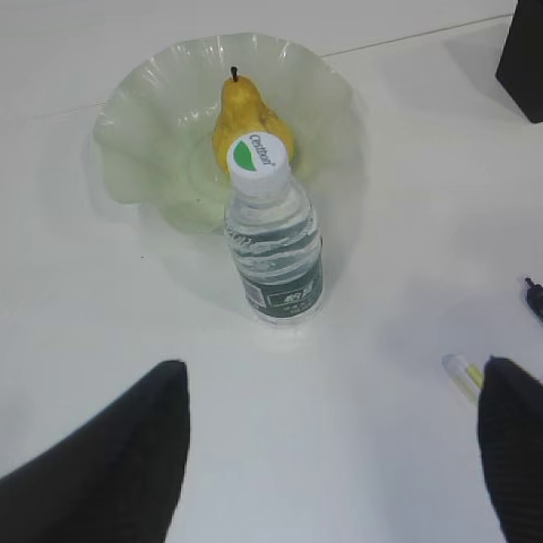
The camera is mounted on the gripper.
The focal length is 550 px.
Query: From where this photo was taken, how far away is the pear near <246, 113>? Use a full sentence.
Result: The photo places the pear near <246, 113> at a depth of 0.442 m.
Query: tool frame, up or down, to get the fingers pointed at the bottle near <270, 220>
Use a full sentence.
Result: In the gripper frame, the vertical direction toward the bottle near <270, 220> is down.
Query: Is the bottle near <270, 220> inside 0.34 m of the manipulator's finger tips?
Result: Yep.
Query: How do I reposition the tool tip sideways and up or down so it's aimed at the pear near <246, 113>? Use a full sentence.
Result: The planar move that aligns the end effector with the pear near <246, 113> is 0.065 m left and 0.017 m up.
